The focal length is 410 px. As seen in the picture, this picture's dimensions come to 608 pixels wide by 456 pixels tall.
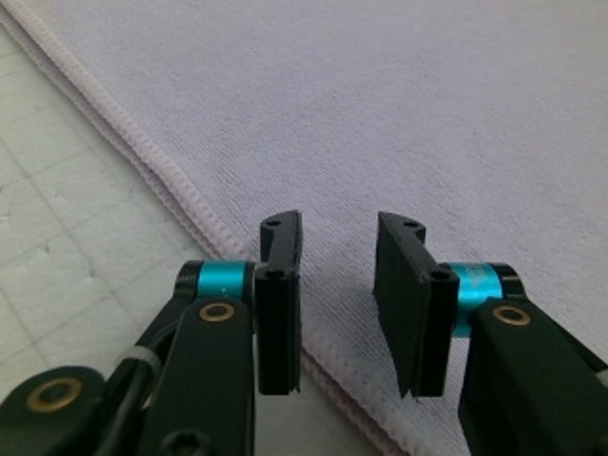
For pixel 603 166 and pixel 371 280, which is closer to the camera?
pixel 371 280

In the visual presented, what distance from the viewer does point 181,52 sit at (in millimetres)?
164

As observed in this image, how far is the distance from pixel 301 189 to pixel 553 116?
127mm

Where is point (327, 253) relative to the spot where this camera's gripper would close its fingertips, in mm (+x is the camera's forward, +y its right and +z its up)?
(1, -2, 0)

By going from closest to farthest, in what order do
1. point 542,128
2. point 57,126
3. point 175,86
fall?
point 57,126 → point 175,86 → point 542,128

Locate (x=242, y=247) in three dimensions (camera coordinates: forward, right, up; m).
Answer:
(0.115, -0.017, -0.006)

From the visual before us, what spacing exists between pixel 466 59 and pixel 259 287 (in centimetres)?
17.6

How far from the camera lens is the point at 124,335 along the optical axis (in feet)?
0.328

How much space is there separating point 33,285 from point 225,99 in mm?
89

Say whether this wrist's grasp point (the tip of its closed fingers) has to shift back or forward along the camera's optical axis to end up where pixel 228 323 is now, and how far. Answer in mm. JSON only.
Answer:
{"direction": "back", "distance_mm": 46}

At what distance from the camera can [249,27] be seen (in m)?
0.181

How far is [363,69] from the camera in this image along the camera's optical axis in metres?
0.178

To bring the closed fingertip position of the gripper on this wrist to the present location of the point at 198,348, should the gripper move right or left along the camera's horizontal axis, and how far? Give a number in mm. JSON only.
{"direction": "left", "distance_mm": 24}

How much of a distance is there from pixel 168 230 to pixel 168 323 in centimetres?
4.9

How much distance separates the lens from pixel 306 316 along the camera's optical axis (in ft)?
0.327

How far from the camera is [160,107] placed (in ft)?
0.474

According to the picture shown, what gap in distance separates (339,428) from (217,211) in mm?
68

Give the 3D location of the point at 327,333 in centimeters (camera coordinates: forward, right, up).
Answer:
(9.7, 0.5, -2.5)

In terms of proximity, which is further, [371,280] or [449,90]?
[449,90]

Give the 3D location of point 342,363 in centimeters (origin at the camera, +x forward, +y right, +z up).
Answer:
(9.7, 0.9, -3.2)

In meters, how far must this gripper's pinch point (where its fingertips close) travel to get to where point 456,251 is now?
0.036

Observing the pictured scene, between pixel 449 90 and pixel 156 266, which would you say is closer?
pixel 156 266

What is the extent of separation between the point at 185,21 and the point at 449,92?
11.8 centimetres

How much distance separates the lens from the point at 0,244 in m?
0.107

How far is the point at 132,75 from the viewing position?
0.151m

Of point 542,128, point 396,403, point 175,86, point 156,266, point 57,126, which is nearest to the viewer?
point 396,403

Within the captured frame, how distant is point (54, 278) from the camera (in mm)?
104
